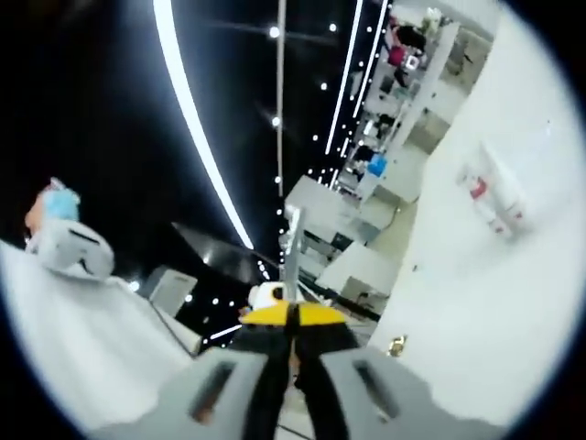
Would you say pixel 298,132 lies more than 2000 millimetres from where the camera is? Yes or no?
yes

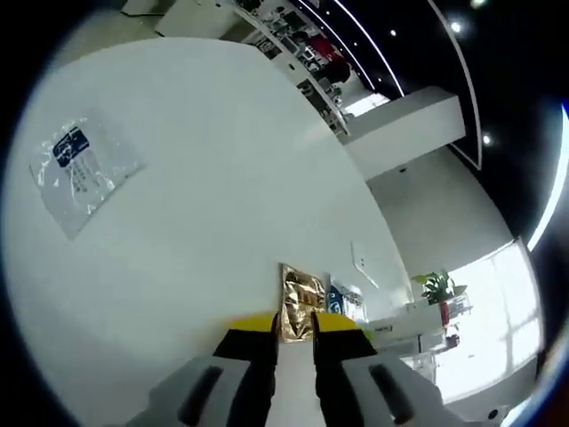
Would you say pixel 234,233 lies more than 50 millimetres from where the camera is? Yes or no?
yes

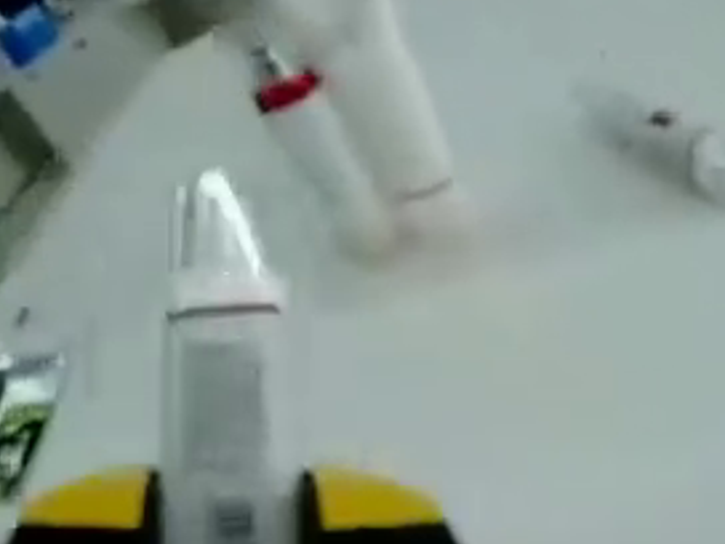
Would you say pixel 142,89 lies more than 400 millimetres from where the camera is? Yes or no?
yes

